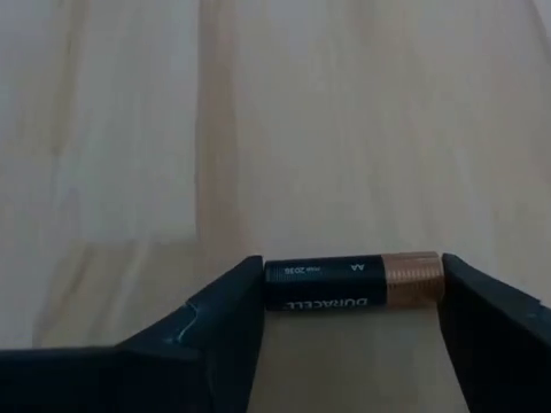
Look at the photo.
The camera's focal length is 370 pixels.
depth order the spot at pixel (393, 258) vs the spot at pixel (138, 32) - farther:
the spot at pixel (138, 32)
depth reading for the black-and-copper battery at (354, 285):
9.3 cm
